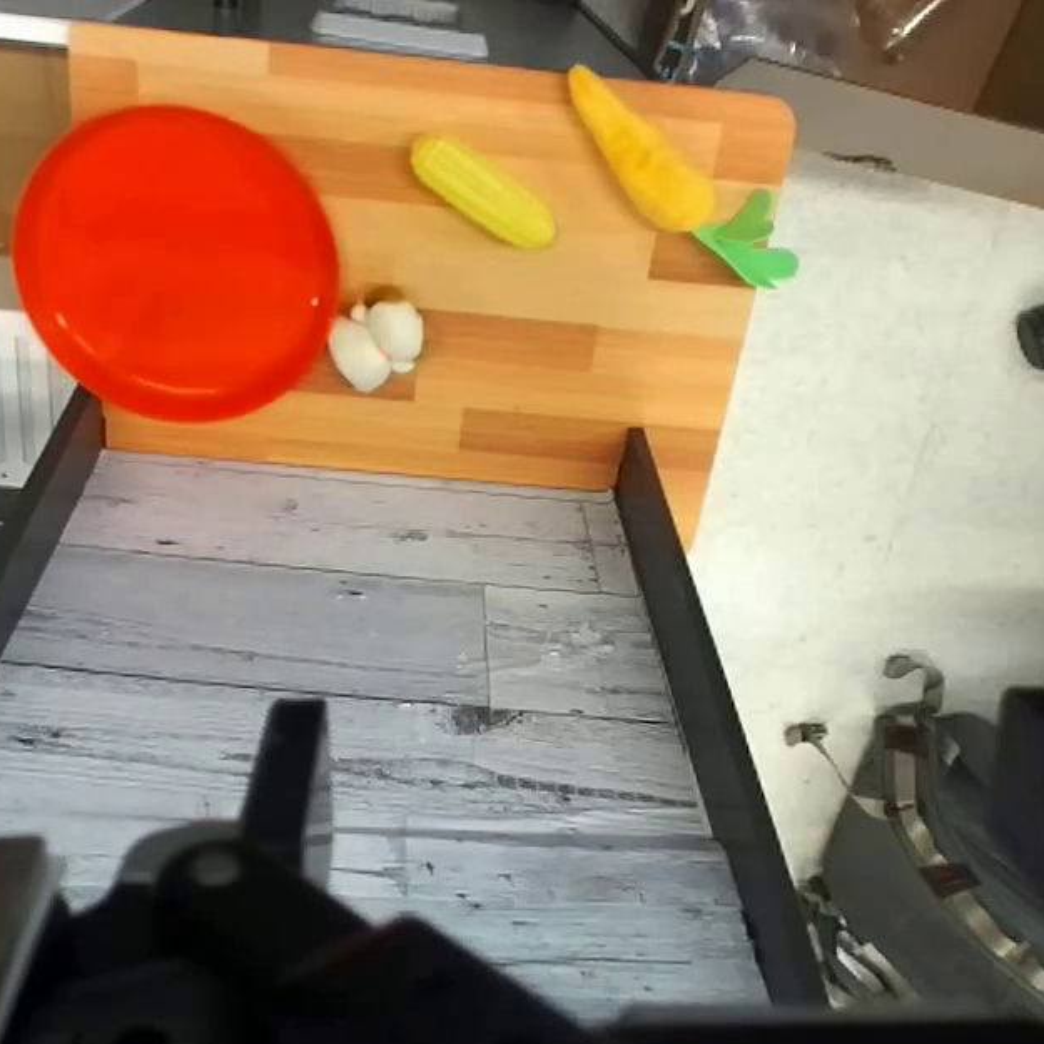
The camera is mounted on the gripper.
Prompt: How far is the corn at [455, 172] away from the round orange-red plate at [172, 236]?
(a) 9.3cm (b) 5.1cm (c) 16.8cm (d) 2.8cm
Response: (c) 16.8cm

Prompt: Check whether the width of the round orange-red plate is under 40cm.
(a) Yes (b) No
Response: (a) Yes

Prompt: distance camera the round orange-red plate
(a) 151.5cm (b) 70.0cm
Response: (b) 70.0cm

